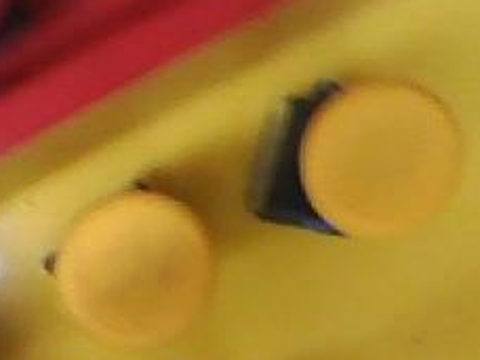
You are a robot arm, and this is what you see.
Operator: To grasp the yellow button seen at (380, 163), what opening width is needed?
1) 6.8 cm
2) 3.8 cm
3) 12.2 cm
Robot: 2
